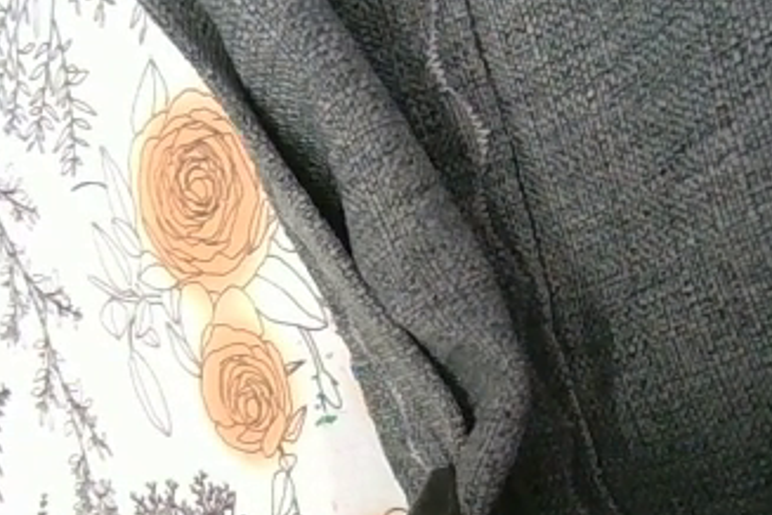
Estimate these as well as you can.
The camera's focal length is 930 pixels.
Q1. Left/right offset of the cloth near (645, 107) with respect to the end effector? Answer in centimetres.
A1. right: 2.2 cm

Q2. How far must the jaws travel forward to reach the level of the cloth? Answer in centimetres.
A2. 2.6 cm

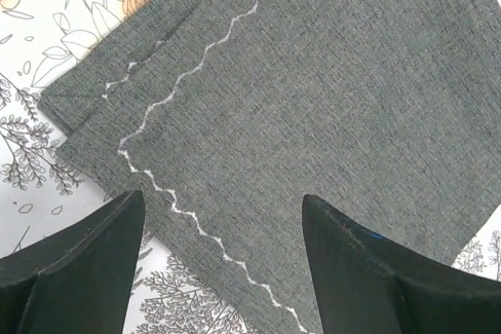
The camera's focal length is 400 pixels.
Q3. Left/right offset of the grey cloth near (373, 85) with respect to the end effector? Answer in centimetres.
A3. right: 9.3 cm

Q4. How far must the jaws travel forward to reach the level of the grey cloth near (373, 85)? Answer in centimetres.
A4. 11.2 cm

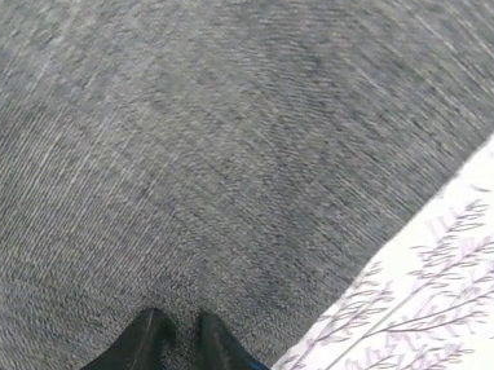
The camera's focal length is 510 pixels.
Q5. Left/right offset of the grey cloth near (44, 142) with respect to the end effector? Answer in centimetres.
A5. left: 3.4 cm

Q6. How far must the jaws travel forward to reach the level of the grey cloth? Answer in centimetres.
A6. 2.2 cm

